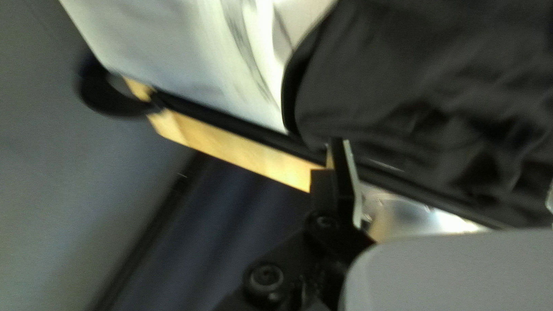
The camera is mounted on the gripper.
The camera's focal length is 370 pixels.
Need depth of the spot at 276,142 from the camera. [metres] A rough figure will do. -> 0.39 meters
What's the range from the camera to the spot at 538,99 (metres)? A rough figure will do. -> 0.18 meters
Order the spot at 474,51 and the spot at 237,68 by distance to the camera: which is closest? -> the spot at 474,51
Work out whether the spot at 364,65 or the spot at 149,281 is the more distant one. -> the spot at 149,281
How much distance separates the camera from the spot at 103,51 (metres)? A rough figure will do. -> 0.39 meters
